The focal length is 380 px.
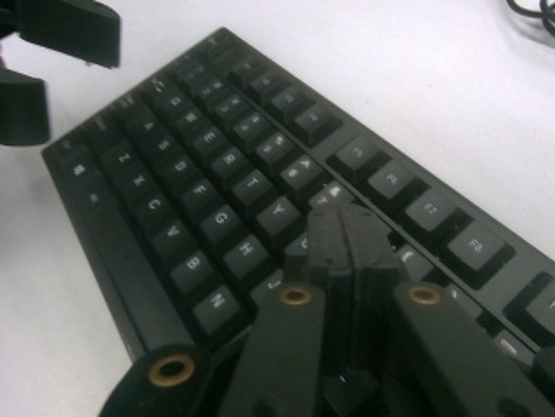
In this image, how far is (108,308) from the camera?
17.0 cm

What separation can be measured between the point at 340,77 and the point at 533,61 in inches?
3.88

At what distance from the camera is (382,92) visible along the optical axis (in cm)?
19.6

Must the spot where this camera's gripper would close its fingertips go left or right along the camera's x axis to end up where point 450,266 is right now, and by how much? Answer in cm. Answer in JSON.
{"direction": "right", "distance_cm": 4.0}

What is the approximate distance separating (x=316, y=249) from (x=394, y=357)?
1.03 inches

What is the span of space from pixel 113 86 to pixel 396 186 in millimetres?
209

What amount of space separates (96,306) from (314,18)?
8.35 inches

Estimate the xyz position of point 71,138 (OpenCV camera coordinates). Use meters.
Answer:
(-0.110, -0.038, 0.211)

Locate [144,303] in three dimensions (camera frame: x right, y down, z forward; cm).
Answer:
(-5.0, 3.6, 14.6)

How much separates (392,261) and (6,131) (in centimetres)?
11.8

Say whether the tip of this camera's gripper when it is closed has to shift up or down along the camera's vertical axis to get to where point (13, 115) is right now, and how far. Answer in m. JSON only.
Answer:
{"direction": "up", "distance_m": 0.034}

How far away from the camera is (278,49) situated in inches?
9.37

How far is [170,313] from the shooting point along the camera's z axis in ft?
0.458

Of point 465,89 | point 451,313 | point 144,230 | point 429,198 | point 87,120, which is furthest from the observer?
point 87,120

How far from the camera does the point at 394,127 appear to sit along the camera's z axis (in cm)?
18.2

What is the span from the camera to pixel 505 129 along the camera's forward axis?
165 mm

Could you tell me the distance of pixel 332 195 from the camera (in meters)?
0.144

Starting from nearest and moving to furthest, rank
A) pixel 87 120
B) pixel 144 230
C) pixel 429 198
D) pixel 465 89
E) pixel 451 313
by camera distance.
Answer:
pixel 451 313
pixel 429 198
pixel 144 230
pixel 465 89
pixel 87 120

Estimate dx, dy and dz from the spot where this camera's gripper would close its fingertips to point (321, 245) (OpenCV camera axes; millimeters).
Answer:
(-7, 2, -30)

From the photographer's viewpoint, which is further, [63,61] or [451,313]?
[63,61]

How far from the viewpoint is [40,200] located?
21.7 cm

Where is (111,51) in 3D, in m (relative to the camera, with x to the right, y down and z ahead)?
(-0.075, -0.071, 0.176)

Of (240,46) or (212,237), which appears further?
(240,46)

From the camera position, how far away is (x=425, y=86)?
0.191 meters

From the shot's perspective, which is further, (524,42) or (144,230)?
(524,42)

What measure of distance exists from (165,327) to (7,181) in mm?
163

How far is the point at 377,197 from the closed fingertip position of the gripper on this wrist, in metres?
0.037
